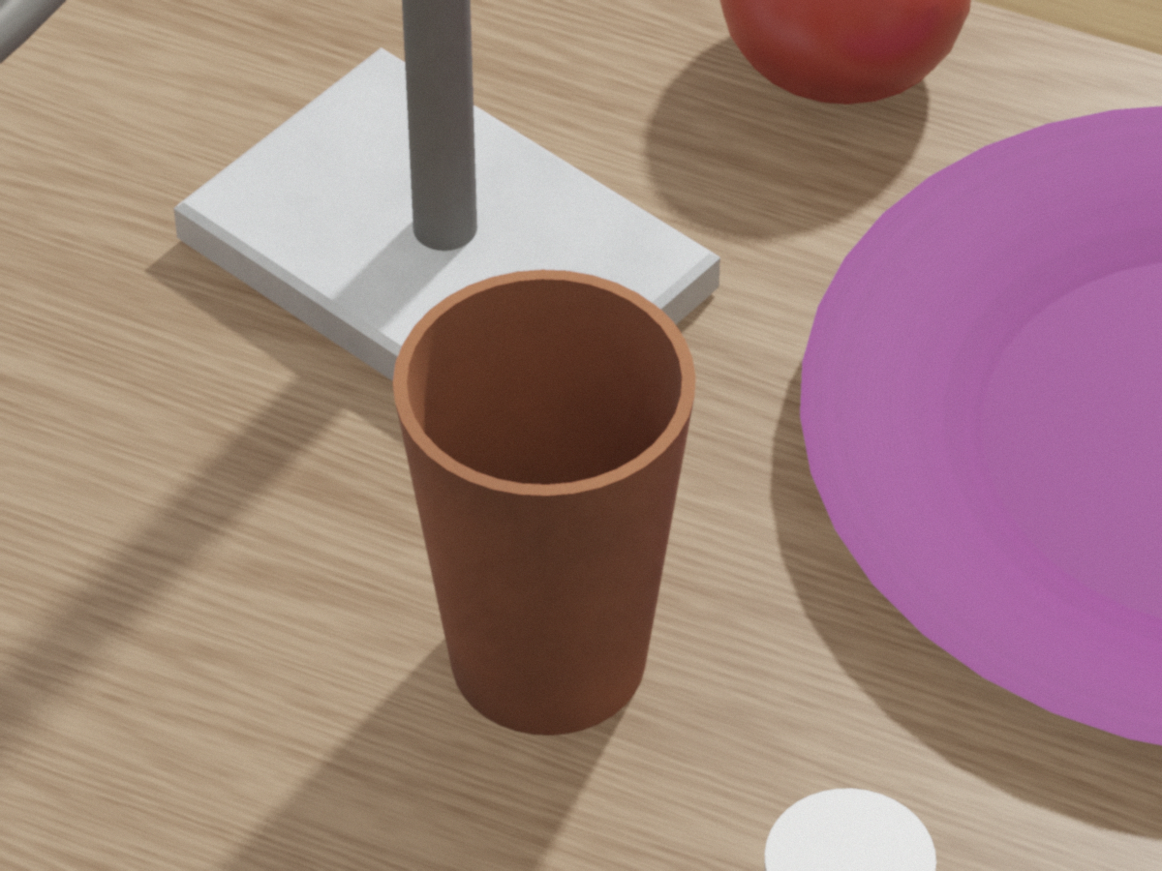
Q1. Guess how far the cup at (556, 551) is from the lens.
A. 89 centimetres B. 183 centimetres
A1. A

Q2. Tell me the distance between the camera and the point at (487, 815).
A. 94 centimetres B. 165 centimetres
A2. A

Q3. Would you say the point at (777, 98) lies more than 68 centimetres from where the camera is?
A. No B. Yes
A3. B

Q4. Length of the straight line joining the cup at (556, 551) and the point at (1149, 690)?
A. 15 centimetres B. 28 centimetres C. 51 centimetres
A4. A

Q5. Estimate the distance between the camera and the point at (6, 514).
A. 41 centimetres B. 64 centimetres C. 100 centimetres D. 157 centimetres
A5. C

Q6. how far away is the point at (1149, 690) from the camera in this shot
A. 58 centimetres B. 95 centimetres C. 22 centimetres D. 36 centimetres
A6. B

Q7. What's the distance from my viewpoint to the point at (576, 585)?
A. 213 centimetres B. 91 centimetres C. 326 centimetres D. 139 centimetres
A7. B

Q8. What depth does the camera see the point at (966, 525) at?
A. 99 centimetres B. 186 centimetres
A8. A

